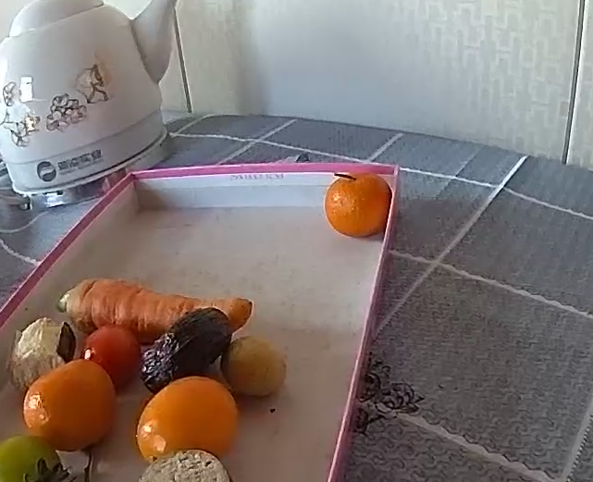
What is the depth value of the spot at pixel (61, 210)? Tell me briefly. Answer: About 43.7 cm from the camera.
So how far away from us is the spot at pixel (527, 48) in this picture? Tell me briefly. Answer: 38.9 cm from the camera.
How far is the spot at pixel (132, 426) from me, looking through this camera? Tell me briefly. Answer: 22.6 cm or so.
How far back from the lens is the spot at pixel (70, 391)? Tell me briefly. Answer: Looks like 20.6 cm.
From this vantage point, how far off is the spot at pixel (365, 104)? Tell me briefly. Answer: The depth is 49.1 cm.
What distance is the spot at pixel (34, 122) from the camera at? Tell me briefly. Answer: Somewhere near 40.9 cm.
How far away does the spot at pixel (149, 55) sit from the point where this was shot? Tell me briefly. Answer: Estimated at 45.0 cm.
